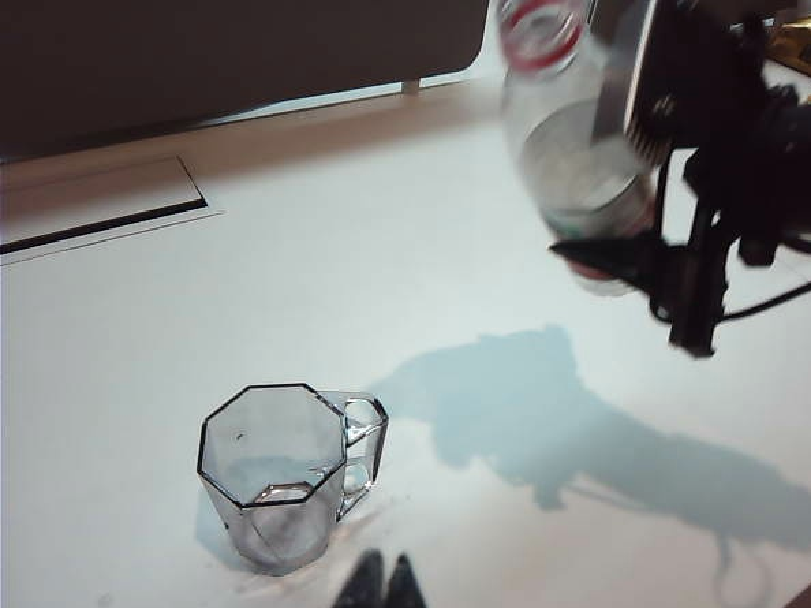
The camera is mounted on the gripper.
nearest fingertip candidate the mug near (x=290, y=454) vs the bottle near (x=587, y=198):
the bottle
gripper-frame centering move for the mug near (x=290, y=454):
left: 9.9 cm; down: 19.5 cm
